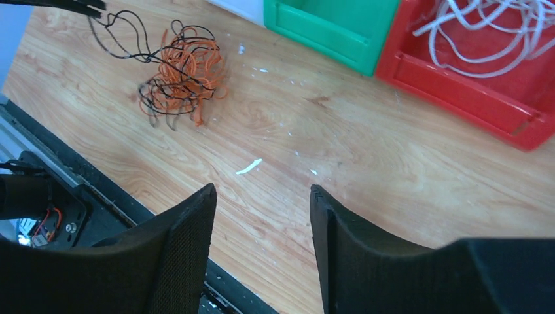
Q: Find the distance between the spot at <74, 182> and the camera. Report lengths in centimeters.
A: 42.0
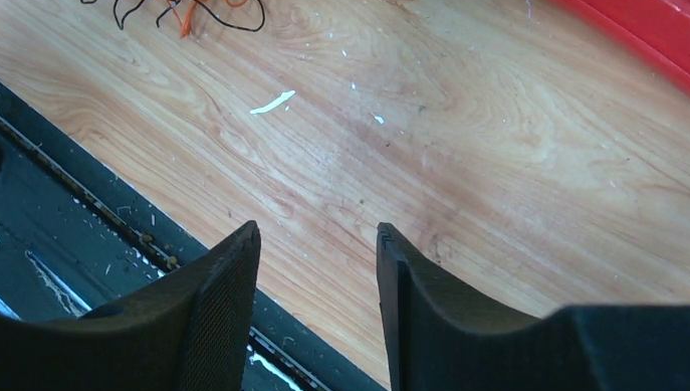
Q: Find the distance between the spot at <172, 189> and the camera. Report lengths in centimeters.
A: 30.6
